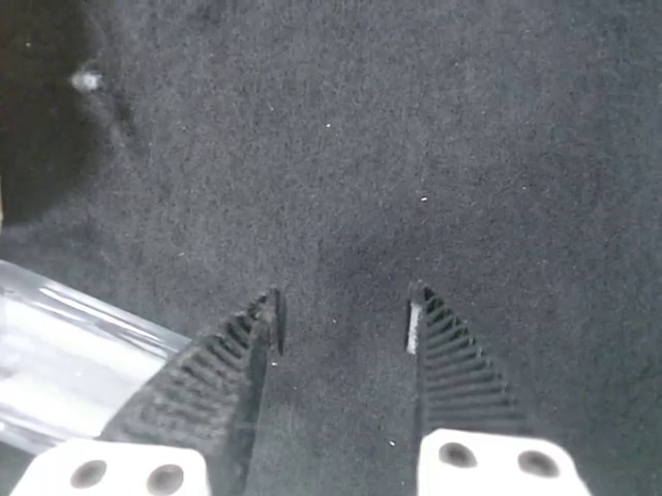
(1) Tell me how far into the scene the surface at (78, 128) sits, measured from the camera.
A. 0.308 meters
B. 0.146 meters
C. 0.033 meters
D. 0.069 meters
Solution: B.
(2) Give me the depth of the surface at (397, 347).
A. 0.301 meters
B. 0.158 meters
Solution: B.
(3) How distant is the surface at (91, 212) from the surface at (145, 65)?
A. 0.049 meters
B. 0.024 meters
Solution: A.
